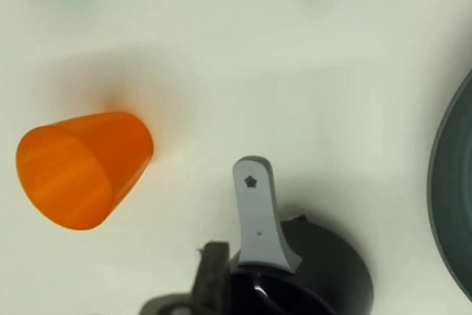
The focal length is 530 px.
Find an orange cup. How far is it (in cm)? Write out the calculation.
Position in the image: (67, 186)
Endpoints: (23, 188), (151, 156)
Apparent size = √((151 - 23)² + (188 - 156)²) = 132 px
Actual size ≈ 9.3 cm
Depth = focal length × actual size / apparent size = 530 × 9.3 / 132 = 37.3 cm
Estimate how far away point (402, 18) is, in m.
0.320
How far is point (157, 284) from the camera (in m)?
0.492
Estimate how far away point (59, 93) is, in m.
0.433
